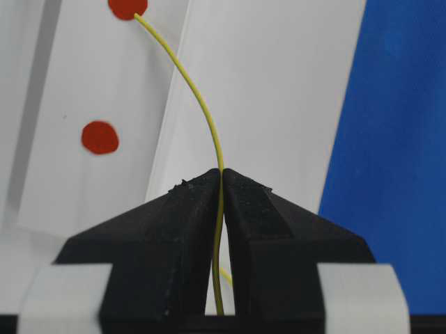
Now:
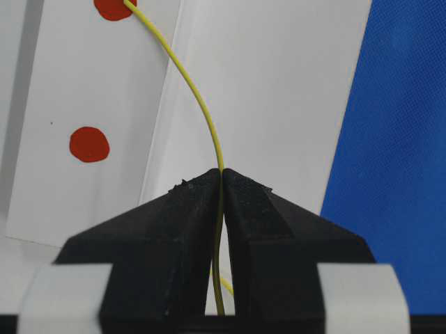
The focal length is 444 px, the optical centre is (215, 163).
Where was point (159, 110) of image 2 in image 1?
[166, 106]
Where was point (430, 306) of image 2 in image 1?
[425, 300]
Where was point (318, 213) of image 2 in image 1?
[317, 212]
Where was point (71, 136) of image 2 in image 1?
[83, 130]
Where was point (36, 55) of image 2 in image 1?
[51, 52]
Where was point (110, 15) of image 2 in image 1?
[123, 14]
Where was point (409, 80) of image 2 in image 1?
[402, 82]
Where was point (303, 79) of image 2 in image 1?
[302, 80]
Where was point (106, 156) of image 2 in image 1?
[115, 149]
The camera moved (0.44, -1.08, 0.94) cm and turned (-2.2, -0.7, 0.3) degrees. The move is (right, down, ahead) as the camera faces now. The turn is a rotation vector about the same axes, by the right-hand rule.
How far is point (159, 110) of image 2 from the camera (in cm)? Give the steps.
In image 1: (166, 106)
Lens distortion: small
Without the rotation = (166, 106) rotated by (2.2, 0.7, -0.3) degrees = (171, 89)
Disparity in y = 89 - 110 = -21 px
Pixels from centre = 89 - 163 = -74 px
Depth = (focal length * move down - pixels from centre * move ahead) / disparity = (444 * (-1.08) - (-74) * 0.94) / (-21) = (-479.52 - (-69.56)) / (-21) = -409.96 / (-21) = 19.5 cm
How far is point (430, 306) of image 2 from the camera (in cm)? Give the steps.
In image 1: (425, 300)
Lens distortion: small
Without the rotation = (425, 300) rotated by (2.2, 0.7, -0.3) degrees = (430, 281)
Disparity in y = 281 - 306 = -25 px
Pixels from centre = 281 - 163 = 118 px
Depth = (focal length * move down - pixels from centre * move ahead) / disparity = (444 * (-1.08) - 118 * 0.94) / (-25) = (-479.52 - 110.92) / (-25) = -590.44 / (-25) = 23.6 cm
